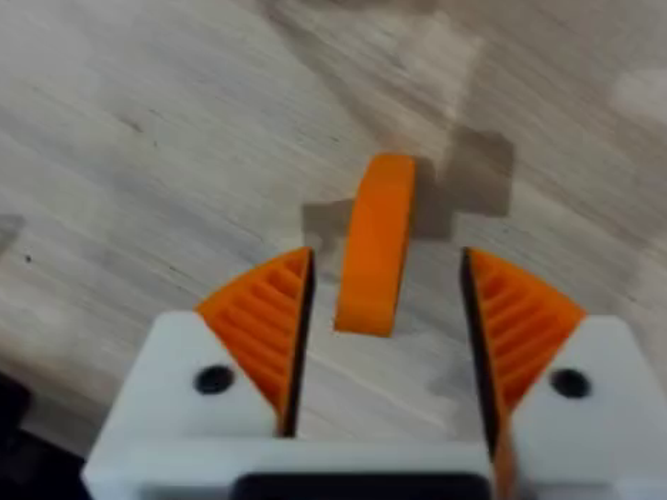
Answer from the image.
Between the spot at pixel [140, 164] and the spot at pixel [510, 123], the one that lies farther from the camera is the spot at pixel [140, 164].
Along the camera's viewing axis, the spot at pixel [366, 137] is 24 cm out.
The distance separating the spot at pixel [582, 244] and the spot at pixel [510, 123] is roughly 7 cm.
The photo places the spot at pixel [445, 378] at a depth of 28 cm.
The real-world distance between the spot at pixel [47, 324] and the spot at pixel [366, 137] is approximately 22 cm.
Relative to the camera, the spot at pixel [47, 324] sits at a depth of 32 cm.
